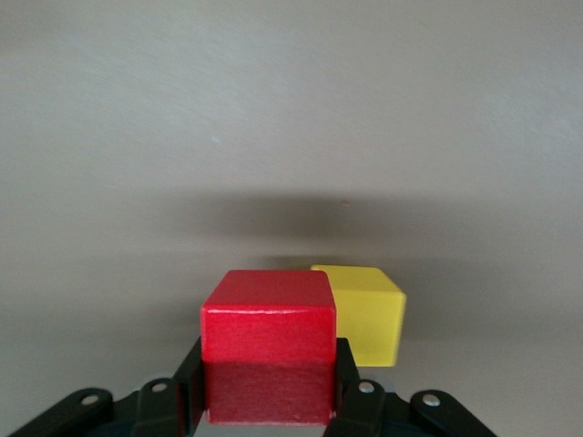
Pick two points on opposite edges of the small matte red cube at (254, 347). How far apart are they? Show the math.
Actual size ≈ 5.0 cm
Edge pixels: (202, 347), (335, 347)
Size in pixels = 335 − 202 = 133 px
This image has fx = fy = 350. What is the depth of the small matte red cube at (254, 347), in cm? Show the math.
Depth = focal length × actual size / size in pixels = 350 × 5.0 / 133 = 13.2 cm
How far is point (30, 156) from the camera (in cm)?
21.4
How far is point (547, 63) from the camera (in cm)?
22.8
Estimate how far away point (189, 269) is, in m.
0.237
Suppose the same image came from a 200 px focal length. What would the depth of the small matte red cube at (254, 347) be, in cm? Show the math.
Depth = focal length × actual size / size in pixels = 200 × 5.0 / 133 = 7.5 cm
